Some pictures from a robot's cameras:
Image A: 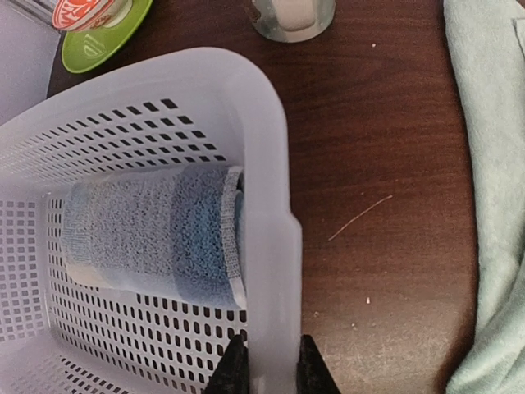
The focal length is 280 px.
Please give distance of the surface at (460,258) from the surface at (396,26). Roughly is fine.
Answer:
0.20m.
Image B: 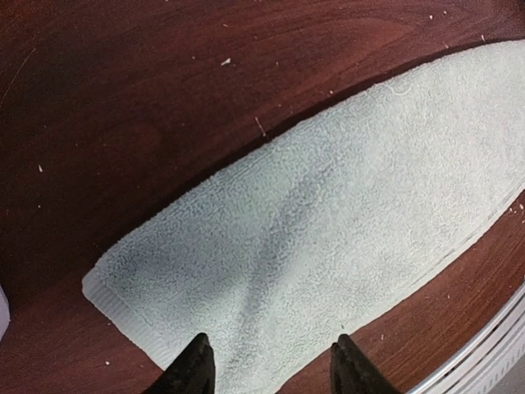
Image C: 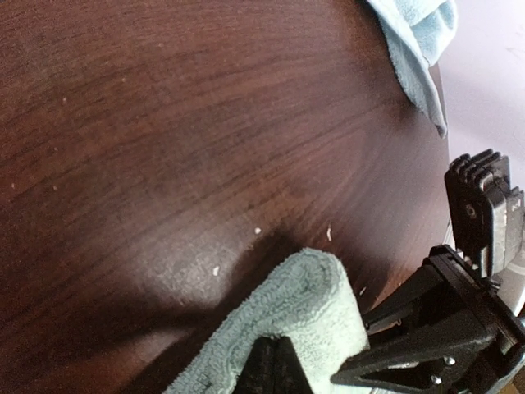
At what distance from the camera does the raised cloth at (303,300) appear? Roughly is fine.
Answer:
0.10m.
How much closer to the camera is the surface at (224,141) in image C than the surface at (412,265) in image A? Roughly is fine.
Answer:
0.09m.
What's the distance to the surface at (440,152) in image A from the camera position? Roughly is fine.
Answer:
0.18m.
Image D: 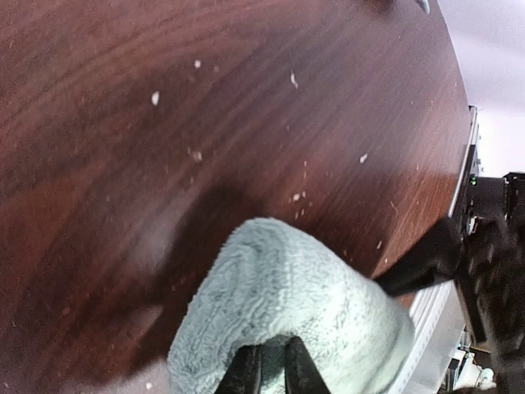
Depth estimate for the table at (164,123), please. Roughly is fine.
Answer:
0.09m.
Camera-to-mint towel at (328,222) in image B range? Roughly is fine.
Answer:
0.15m.
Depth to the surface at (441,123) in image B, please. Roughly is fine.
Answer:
0.15m.
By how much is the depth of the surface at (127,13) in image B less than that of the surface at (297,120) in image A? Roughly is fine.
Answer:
0.08m.
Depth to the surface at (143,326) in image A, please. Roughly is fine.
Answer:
0.21m.
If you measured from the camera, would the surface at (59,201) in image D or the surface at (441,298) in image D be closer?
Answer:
The surface at (59,201) in image D.
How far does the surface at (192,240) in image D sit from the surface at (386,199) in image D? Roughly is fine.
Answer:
0.14m.
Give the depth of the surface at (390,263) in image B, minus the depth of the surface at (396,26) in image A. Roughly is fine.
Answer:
-0.03m.
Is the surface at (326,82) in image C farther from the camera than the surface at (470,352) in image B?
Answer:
No.
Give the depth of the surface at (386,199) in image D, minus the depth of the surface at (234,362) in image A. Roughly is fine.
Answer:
0.11m.
